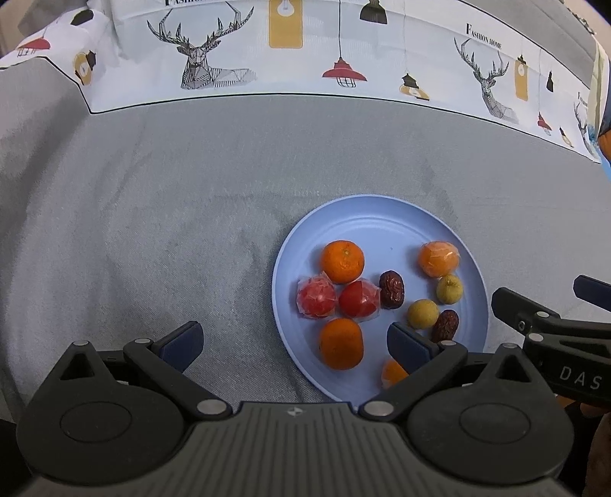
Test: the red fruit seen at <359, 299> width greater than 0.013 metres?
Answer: Yes
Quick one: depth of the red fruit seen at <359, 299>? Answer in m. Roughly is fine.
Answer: 0.21
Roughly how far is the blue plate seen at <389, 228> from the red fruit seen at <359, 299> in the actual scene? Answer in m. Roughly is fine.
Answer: 0.10
